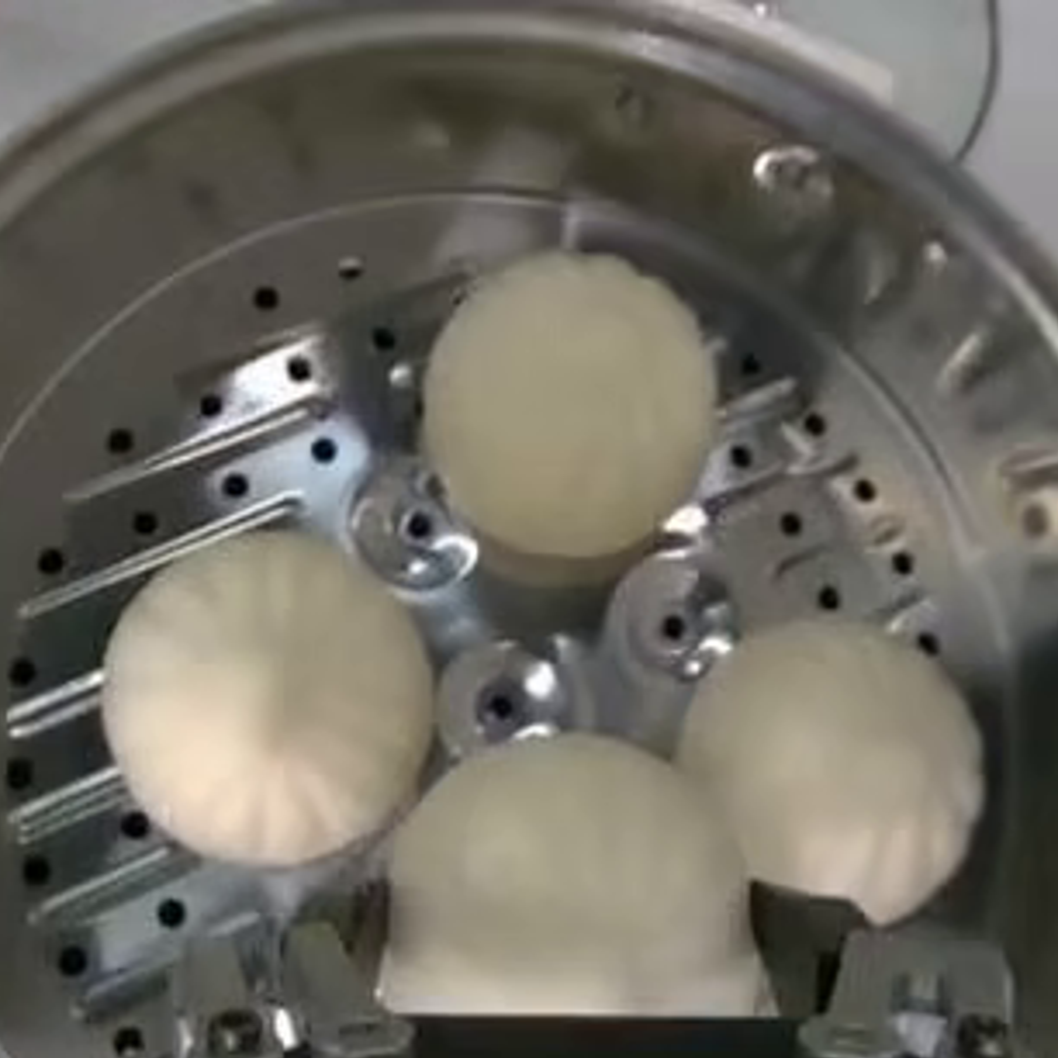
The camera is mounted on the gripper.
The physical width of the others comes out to 2.8 inches.
